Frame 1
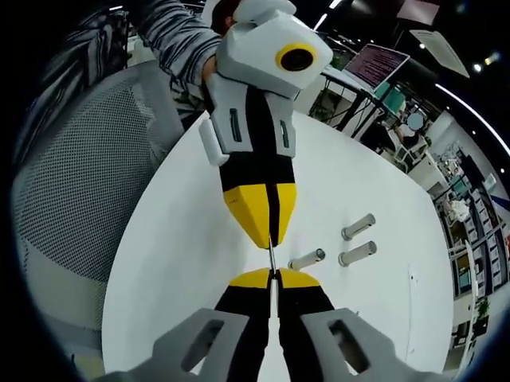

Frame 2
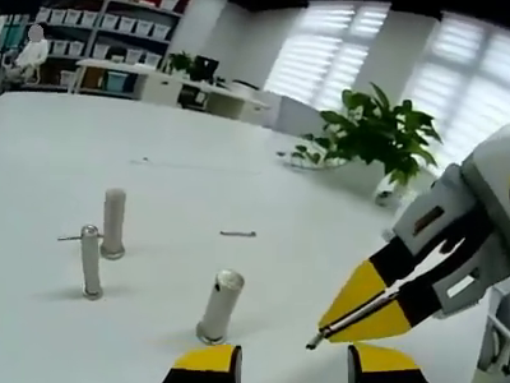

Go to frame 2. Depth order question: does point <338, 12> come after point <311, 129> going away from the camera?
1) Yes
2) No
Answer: 1) Yes
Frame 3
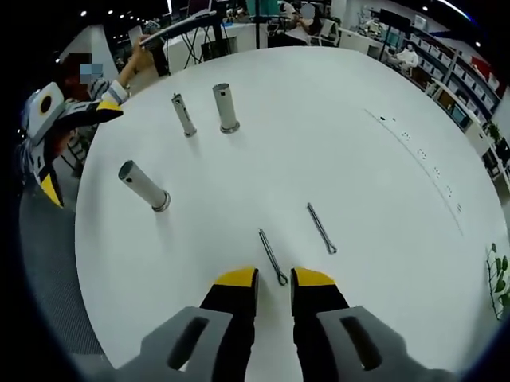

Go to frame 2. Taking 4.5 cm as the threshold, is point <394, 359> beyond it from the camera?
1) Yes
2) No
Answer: 1) Yes
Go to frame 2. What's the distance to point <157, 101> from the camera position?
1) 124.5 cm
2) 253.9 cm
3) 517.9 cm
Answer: 2) 253.9 cm
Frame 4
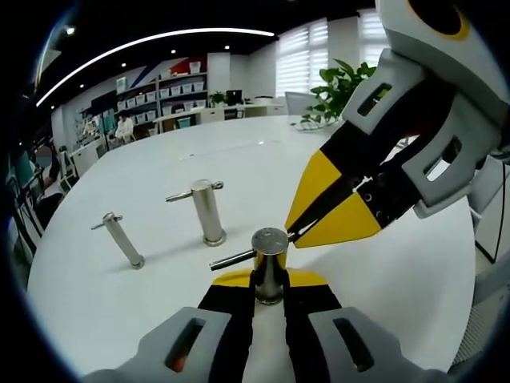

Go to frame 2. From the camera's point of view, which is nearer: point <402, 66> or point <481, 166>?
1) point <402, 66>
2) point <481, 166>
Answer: 2) point <481, 166>
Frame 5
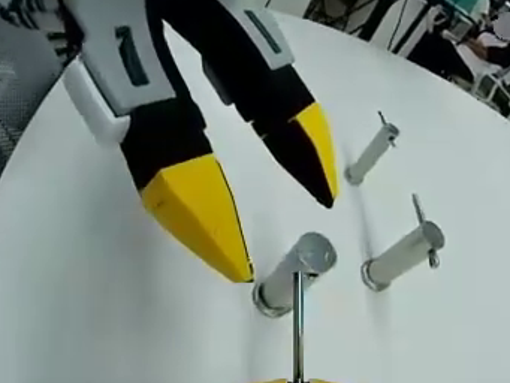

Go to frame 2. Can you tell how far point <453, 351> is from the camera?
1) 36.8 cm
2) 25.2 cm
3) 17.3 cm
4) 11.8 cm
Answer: 2) 25.2 cm
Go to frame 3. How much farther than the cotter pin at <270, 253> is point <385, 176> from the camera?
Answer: 3.5 cm
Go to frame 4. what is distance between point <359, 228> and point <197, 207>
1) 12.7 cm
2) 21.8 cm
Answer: 1) 12.7 cm
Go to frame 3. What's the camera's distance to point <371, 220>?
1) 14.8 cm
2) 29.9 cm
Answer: 1) 14.8 cm
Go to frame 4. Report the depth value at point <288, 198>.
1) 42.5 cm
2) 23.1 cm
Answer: 2) 23.1 cm
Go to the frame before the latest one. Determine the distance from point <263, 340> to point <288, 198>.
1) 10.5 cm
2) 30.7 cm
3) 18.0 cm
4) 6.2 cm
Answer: 3) 18.0 cm
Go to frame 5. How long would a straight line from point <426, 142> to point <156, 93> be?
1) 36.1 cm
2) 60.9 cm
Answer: 1) 36.1 cm
